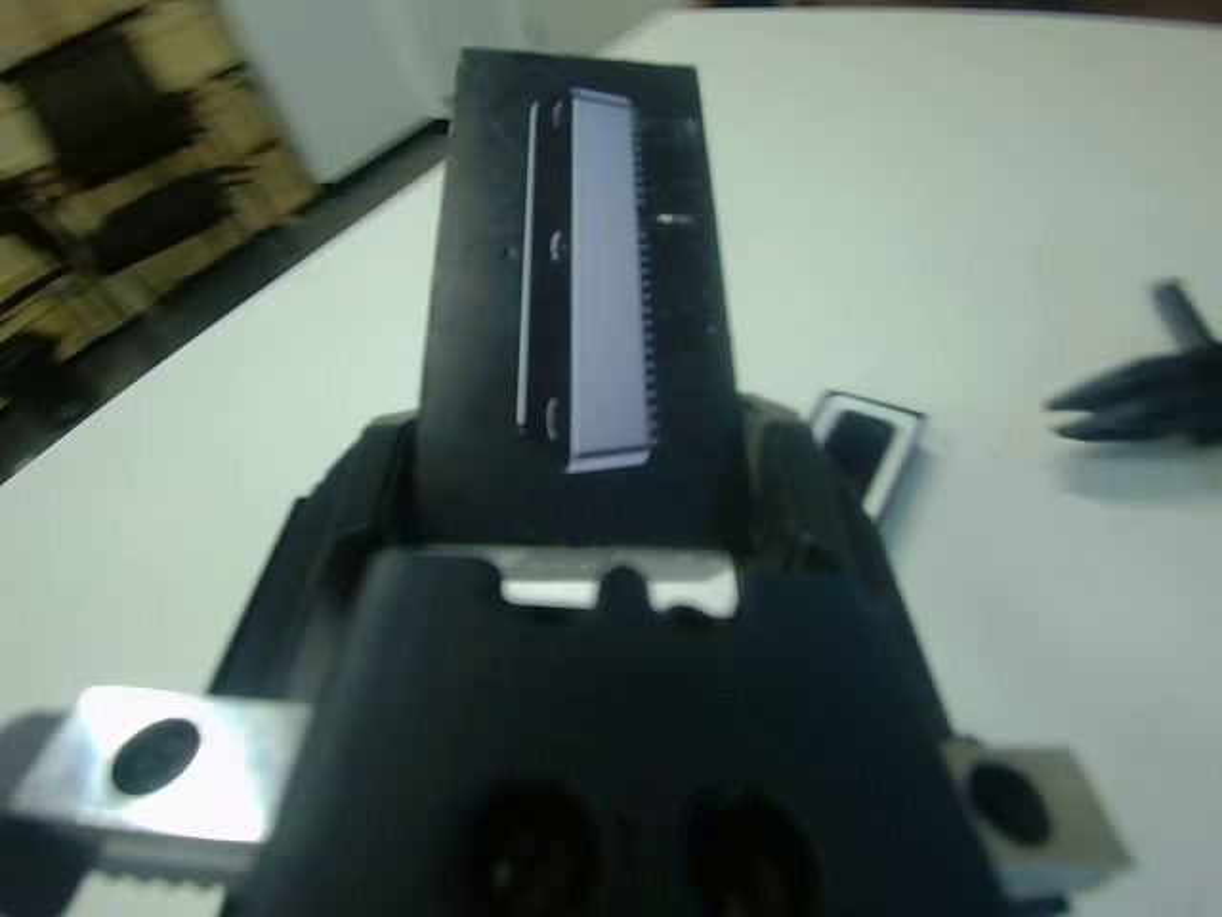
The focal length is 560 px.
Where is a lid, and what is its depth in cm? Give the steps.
Location: (583, 287)
Endpoints: (431, 296), (725, 307)
Size in the image = √((725 − 431)² + (307 − 296)²) = 294 px
Real size ≈ 5.4 cm
Distance = focal length × real size / size in the image = 560 × 5.4 / 294 = 10.3 cm
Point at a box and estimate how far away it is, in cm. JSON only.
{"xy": [867, 442], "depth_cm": 26.8}
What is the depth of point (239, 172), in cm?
214.7
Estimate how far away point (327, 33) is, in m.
2.090
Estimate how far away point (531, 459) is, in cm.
9.3
